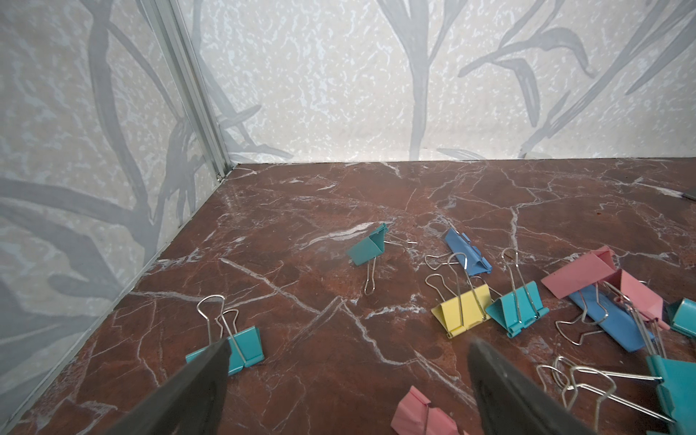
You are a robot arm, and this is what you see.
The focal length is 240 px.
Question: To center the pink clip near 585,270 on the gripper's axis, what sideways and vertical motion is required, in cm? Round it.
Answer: Right 20cm and down 4cm.

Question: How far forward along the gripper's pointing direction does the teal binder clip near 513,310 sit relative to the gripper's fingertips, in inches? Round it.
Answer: 3in.

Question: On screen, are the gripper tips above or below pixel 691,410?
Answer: Above.

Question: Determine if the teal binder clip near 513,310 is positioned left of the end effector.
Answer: Nope.

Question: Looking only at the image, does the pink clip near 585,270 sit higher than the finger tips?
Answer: Yep.

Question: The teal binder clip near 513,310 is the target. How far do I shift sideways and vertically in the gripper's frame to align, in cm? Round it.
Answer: Right 14cm and down 7cm.

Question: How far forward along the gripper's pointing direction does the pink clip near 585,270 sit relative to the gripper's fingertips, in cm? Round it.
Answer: 10cm.

